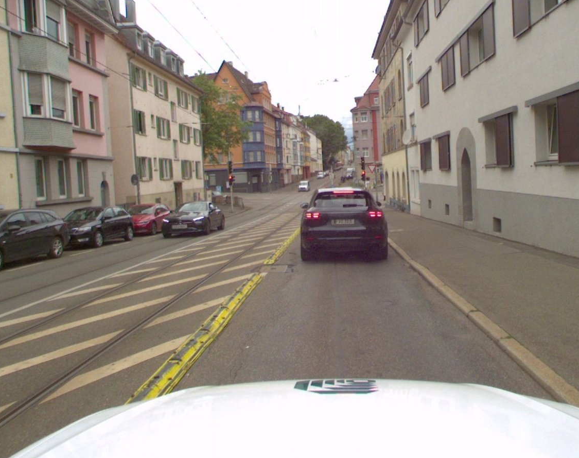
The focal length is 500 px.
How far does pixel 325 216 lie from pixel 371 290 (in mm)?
2905

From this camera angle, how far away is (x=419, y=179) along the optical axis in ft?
78.2

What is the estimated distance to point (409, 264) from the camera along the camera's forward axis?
34.4 ft

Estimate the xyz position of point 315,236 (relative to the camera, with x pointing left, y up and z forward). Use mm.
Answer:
(-610, -148, 10639)

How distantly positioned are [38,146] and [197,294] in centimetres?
1575

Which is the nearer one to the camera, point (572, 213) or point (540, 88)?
point (572, 213)

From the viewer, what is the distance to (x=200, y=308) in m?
7.12

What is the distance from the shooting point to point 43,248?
14.7 meters

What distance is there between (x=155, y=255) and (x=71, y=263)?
7.09ft

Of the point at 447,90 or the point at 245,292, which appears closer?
the point at 245,292

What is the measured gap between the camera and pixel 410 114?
26.4m

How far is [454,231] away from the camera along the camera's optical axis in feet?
52.9

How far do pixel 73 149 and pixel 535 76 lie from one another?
63.8ft

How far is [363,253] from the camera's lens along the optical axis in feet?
37.0

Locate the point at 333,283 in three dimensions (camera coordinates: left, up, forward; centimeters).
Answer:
(-80, -91, 859)

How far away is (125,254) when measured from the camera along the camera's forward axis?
1586 cm

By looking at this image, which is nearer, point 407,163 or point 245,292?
point 245,292

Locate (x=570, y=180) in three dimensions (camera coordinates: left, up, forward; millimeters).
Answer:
(-5104, 872, 8588)

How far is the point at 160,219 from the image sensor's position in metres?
24.6

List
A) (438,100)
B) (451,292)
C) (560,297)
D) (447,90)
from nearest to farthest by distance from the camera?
(560,297) < (451,292) < (447,90) < (438,100)

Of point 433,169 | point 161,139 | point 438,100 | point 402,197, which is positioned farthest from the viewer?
point 161,139

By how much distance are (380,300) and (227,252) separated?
777 centimetres

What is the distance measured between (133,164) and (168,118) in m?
7.84
